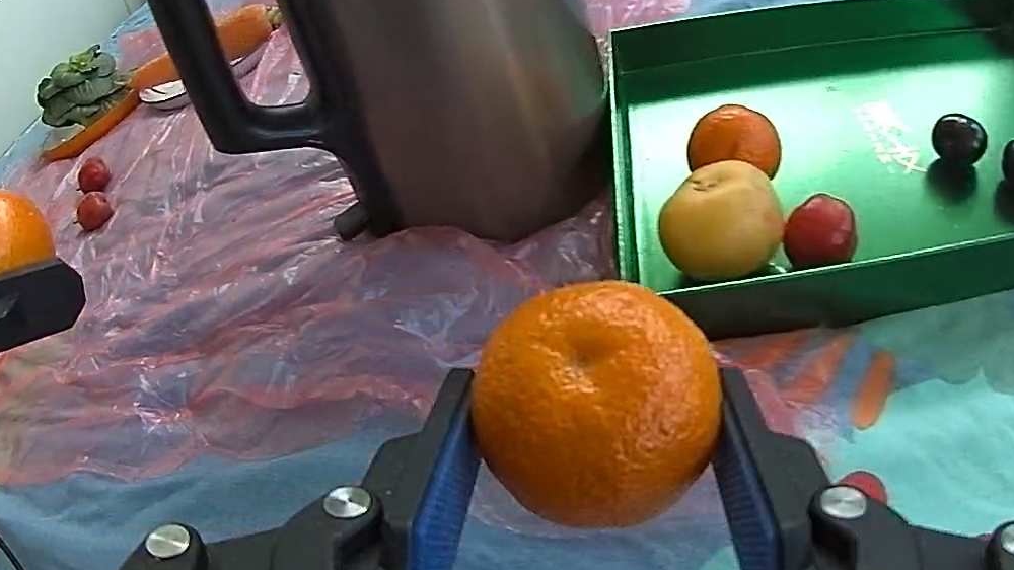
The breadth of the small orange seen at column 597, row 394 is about 0.042 m.
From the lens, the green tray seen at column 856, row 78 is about 0.350 m away.
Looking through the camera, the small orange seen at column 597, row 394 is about 0.094 m away.
